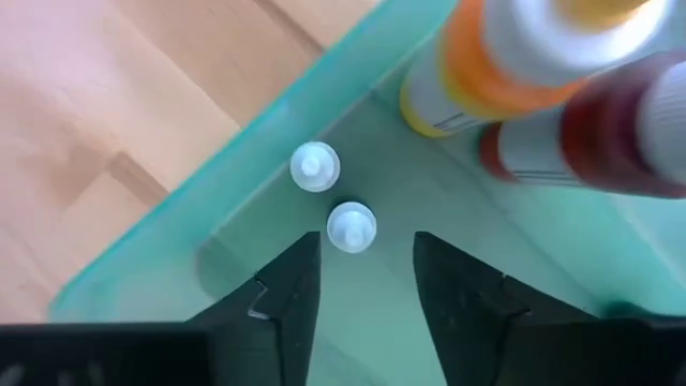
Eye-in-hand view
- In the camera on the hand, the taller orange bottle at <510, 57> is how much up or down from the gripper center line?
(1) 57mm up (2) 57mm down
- 1
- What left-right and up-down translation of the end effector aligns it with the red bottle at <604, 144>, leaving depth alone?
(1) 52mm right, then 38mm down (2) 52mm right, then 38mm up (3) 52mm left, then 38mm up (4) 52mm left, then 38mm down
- 2
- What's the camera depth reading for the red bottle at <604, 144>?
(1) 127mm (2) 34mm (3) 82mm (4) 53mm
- 3
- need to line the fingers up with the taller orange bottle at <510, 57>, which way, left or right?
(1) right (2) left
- 1
